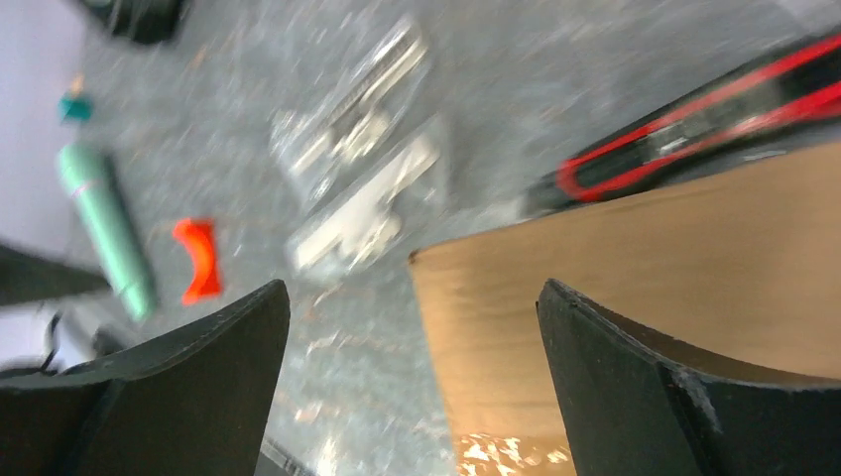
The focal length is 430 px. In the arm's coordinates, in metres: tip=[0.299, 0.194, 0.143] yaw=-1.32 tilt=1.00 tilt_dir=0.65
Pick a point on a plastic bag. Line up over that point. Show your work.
Plastic bag: at (393, 200)
Going straight down, the gripper lands at: (468, 277)
Offset right in the picture ≈ -0.096 m
Offset up in the picture ≈ 0.044 m
Picture right, in the arm's axes = (cos(yaw), sin(yaw)) = (cos(-1.32), sin(-1.32)) = (0.248, -0.969)
Picture up, in the arm's axes = (-sin(yaw), cos(yaw)) = (0.969, 0.248)
Move = offset right * picture right + offset up * picture up = -0.096 * (0.248, -0.969) + 0.044 * (0.969, 0.248) = (0.019, 0.104) m
New position = tip + move = (0.299, 0.194) + (0.019, 0.104) = (0.318, 0.298) m
Length of the move = sqrt(0.019^2 + 0.104^2) = 0.106 m
Lined up before the move (within 0.02 m)? 0.106 >= 0.02, so no
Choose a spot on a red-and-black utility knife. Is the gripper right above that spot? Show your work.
Red-and-black utility knife: at (778, 94)
Going straight down, the gripper lands at: (468, 277)
Offset right in the picture ≈ 0.117 m
Offset up in the picture ≈ 0.079 m
Picture right, in the arm's axes = (cos(yaw), sin(yaw)) = (cos(-1.32), sin(-1.32)) = (0.248, -0.969)
Picture up, in the arm's axes = (-sin(yaw), cos(yaw)) = (0.969, 0.248)
Move = offset right * picture right + offset up * picture up = 0.117 * (0.248, -0.969) + 0.079 * (0.969, 0.248) = (0.106, -0.094) m
New position = tip + move = (0.299, 0.194) + (0.106, -0.094) = (0.405, 0.100) m
Length of the move = sqrt(0.106^2 + (-0.094)^2) = 0.142 m
Lined up (within 0.02 m)? 0.142 >= 0.02, so no
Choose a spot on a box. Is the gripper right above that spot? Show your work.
Box: at (705, 255)
Going straight down, the gripper lands at: (468, 277)
Offset right in the picture ≈ 0.089 m
Offset up in the picture ≈ 0.011 m
Picture right, in the arm's axes = (cos(yaw), sin(yaw)) = (cos(-1.32), sin(-1.32)) = (0.248, -0.969)
Picture up, in the arm's axes = (-sin(yaw), cos(yaw)) = (0.969, 0.248)
Move = offset right * picture right + offset up * picture up = 0.089 * (0.248, -0.969) + 0.011 * (0.969, 0.248) = (0.033, -0.084) m
New position = tip + move = (0.299, 0.194) + (0.033, -0.084) = (0.332, 0.110) m
Length of the move = sqrt(0.033^2 + (-0.084)^2) = 0.090 m
Lined up (within 0.02 m)? 0.090 >= 0.02, so no
